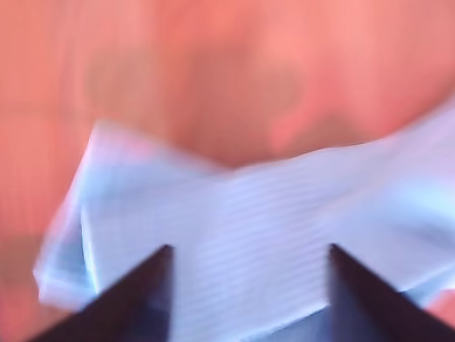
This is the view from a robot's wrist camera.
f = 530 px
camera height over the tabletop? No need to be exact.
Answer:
9 in
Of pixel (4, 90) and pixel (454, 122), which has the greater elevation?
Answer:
pixel (454, 122)
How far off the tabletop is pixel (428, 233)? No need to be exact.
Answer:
2 in
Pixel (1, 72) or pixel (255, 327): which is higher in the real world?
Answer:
pixel (255, 327)
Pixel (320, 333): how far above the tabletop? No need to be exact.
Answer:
1 in
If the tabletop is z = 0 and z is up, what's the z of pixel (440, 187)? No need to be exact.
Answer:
2 in
